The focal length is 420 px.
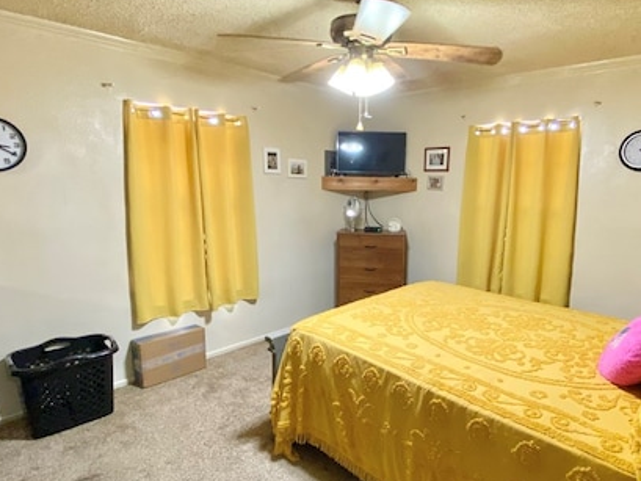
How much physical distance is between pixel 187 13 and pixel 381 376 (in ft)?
7.07

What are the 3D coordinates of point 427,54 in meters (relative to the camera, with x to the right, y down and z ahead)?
(0.53, -0.91, 2.02)

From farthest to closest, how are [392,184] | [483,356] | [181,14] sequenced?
[392,184]
[181,14]
[483,356]

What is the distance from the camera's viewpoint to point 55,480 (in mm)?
2178

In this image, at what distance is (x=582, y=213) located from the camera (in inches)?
116

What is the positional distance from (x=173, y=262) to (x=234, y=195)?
0.71 m

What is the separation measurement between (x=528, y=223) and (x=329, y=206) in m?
1.89

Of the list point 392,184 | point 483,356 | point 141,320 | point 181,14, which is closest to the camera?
point 483,356

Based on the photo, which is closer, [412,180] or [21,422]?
[21,422]

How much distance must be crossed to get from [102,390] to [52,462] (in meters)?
0.47

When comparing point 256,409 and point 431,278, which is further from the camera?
point 431,278

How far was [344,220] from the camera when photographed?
4380mm

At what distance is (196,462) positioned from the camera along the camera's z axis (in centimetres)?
225

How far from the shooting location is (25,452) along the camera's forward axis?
7.94 ft

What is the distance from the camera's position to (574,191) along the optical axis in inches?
116

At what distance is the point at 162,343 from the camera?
317 cm

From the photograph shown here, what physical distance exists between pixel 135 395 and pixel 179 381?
0.30m

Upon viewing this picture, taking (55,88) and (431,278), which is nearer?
(55,88)

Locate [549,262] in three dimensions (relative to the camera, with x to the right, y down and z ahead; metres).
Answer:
(1.81, 0.17, 3.10)

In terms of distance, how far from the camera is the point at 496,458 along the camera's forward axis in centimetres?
142

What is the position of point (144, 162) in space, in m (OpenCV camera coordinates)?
(-1.19, -0.54, 3.08)

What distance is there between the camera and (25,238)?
8.96ft

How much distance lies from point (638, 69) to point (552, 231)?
1.21m
